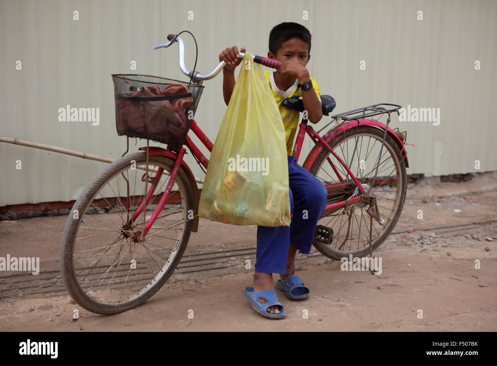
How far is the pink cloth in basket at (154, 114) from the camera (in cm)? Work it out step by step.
Edge pixels: (115, 101), (192, 101)
Physical size ≈ 36.2 cm
Size in the image = 192 - 115 = 77 px
Focal length ≈ 470 px
Depth = focal length * physical size / size in the image = 470 * 36.2 / 77 = 221.0 cm
